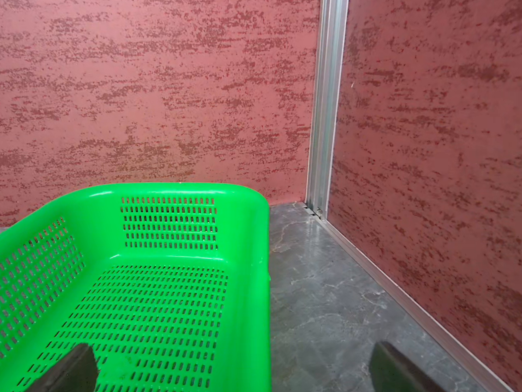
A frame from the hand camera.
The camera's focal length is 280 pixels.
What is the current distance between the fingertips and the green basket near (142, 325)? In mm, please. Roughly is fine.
227 millimeters
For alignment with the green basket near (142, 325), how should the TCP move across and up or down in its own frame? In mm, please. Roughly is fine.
left: 96 millimeters, down: 148 millimeters
